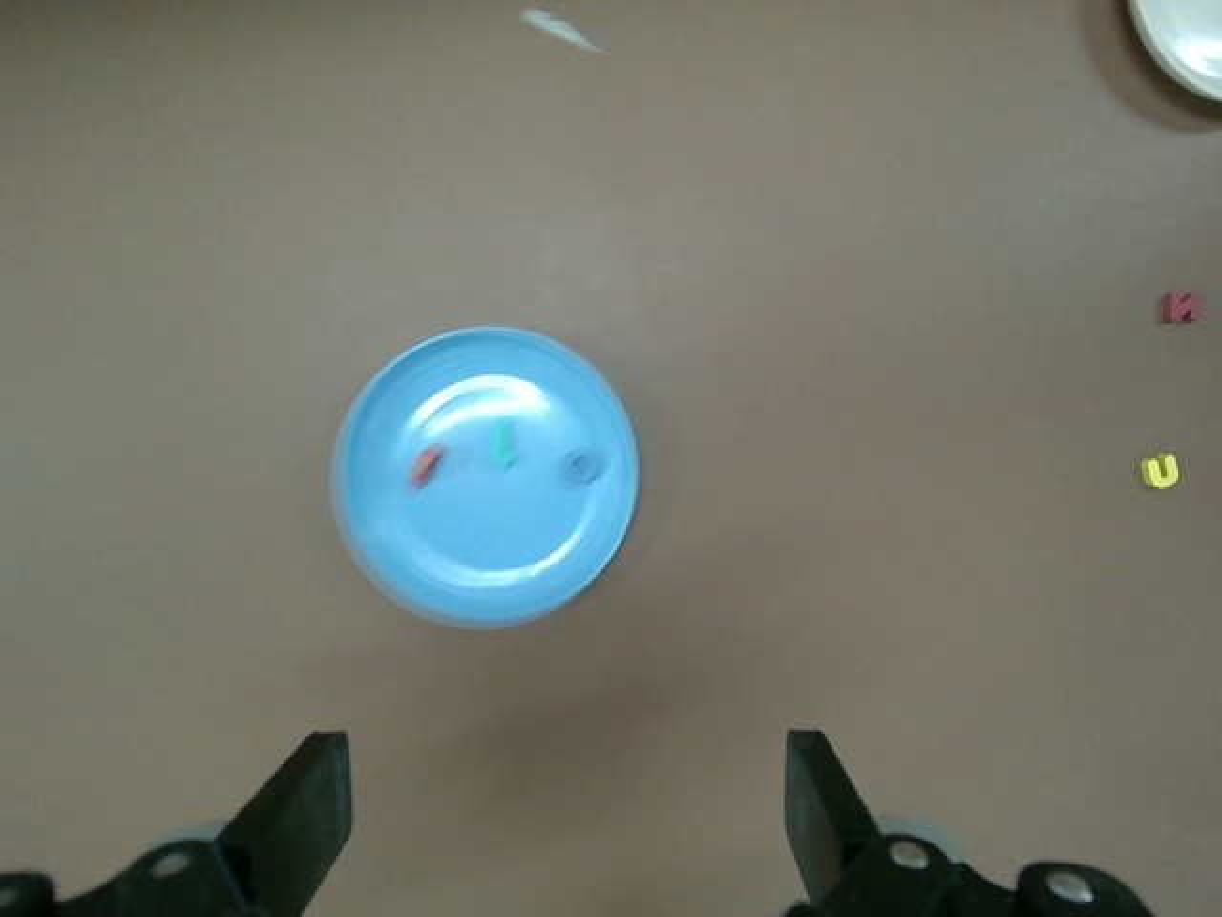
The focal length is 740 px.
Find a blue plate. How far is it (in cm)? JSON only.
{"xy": [482, 535], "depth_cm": 51.6}
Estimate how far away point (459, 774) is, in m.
0.527
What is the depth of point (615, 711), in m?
0.537
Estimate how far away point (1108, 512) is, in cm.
56.8
